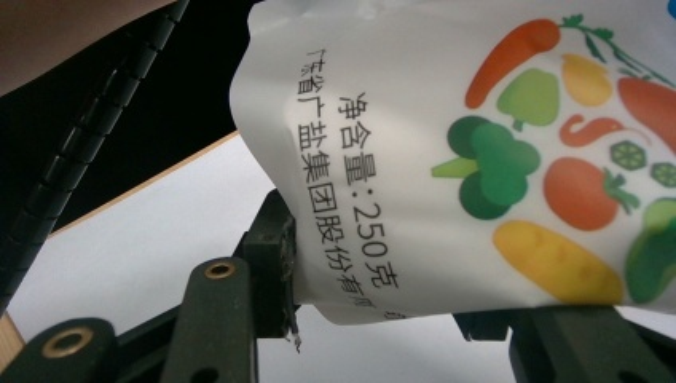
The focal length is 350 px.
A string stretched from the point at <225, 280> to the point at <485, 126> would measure 0.056m.
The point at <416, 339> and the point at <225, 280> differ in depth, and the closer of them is the point at <225, 280>.
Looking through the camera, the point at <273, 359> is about 0.191m away.
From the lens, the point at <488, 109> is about 0.061m away.
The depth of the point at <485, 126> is 0.061m.
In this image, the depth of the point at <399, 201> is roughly 0.065m.
